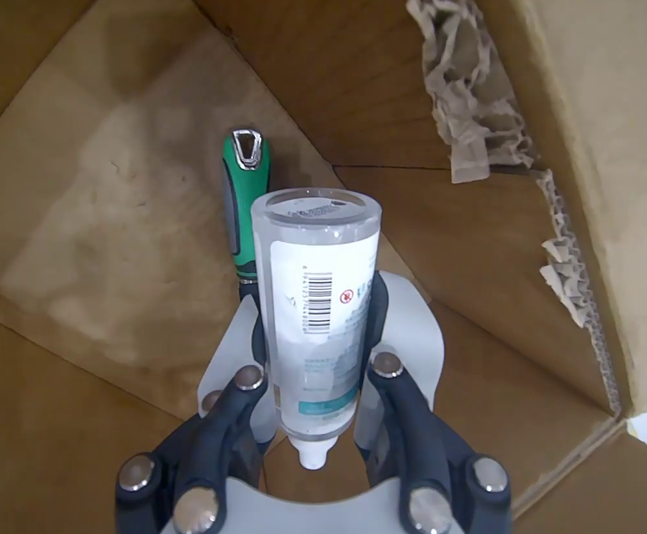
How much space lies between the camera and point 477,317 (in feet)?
0.683

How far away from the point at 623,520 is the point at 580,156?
0.535 ft

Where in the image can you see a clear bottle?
(317, 278)

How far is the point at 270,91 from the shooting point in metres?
0.187

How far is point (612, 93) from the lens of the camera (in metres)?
0.065

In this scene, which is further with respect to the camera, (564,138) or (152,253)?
(152,253)

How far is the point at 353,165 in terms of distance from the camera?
175mm

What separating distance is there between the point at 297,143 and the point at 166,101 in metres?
0.076

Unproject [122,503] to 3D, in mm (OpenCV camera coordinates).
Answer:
(-40, 47, 59)

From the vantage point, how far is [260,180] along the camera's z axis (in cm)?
18.2

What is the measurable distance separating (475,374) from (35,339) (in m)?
0.291

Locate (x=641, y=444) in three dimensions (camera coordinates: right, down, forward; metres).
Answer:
(0.155, 0.086, 0.135)

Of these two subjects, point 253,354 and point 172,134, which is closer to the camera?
point 253,354

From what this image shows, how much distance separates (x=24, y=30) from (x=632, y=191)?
216 mm

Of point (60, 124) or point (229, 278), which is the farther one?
point (229, 278)

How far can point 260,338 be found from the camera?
0.106m

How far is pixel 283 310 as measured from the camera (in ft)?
0.301

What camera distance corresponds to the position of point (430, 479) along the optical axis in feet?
0.193
